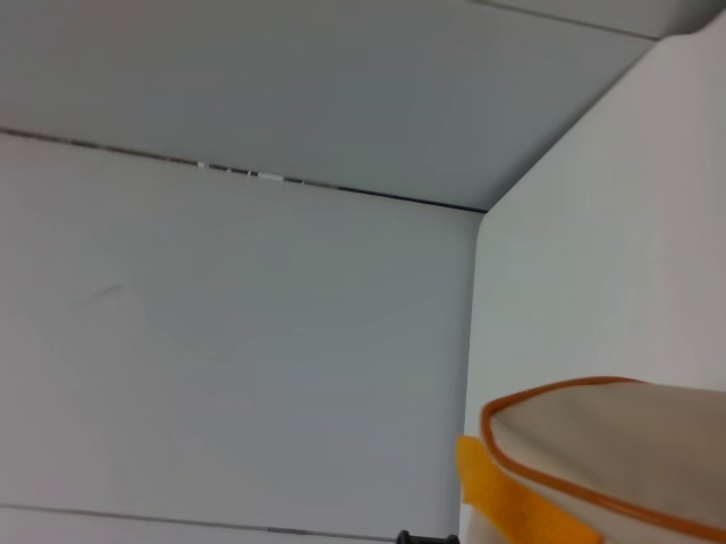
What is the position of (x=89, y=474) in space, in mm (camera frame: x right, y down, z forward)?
(-298, 213, 734)

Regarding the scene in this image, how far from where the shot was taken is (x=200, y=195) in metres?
0.826

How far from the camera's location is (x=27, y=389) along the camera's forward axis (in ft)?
2.443

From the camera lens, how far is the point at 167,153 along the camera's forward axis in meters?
0.805

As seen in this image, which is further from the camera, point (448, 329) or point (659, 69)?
point (448, 329)

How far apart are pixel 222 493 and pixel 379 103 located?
17.60 inches

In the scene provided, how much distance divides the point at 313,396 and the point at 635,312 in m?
0.426

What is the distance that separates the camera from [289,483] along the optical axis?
0.768m

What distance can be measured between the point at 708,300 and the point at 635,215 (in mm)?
110

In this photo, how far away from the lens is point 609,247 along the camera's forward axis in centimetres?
51.7

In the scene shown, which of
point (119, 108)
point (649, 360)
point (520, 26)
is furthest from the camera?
point (119, 108)

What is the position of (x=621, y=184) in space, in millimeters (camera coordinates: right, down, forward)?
(187, -67, 515)

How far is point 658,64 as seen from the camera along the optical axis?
495 millimetres

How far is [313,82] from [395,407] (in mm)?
391

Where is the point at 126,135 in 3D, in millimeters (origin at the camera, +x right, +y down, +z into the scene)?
(-272, -154, 770)

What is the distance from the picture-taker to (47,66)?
0.639m

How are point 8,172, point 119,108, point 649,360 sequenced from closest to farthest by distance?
point 649,360
point 119,108
point 8,172

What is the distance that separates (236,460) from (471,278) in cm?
35.6

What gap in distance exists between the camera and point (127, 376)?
76.4 cm

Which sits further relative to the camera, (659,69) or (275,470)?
(275,470)

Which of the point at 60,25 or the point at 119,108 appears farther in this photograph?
the point at 119,108

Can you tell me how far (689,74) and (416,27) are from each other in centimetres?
19.3

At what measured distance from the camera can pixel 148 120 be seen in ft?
2.380
